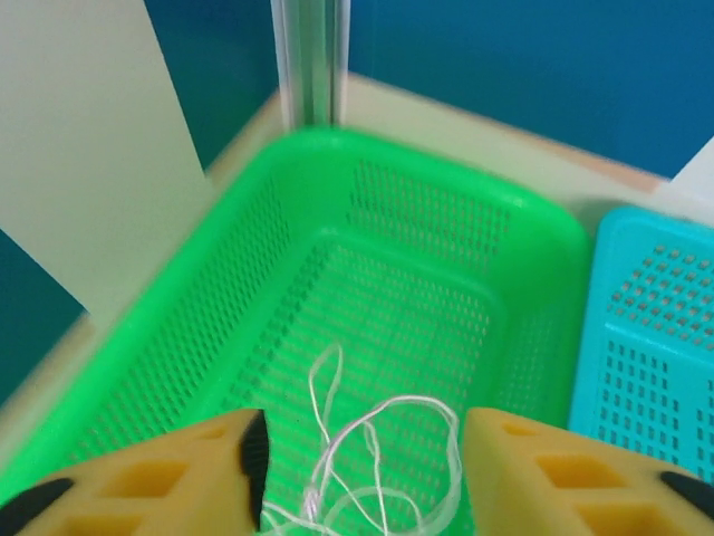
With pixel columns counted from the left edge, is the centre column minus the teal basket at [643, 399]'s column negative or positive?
negative
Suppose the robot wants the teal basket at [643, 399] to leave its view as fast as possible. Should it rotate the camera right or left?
left
